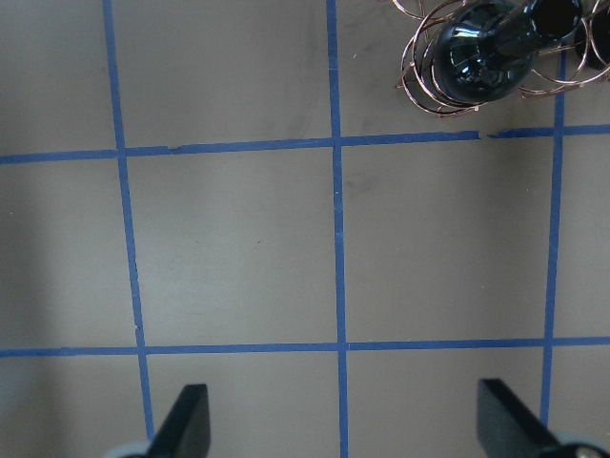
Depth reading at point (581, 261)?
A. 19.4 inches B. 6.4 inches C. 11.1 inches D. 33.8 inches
A.

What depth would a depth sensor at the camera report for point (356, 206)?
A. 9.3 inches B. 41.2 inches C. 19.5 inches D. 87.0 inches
C.

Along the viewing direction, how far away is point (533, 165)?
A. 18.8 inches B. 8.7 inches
A.

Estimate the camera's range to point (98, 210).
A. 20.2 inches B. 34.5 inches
A.

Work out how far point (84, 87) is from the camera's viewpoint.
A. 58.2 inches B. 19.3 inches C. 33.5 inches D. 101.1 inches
B.

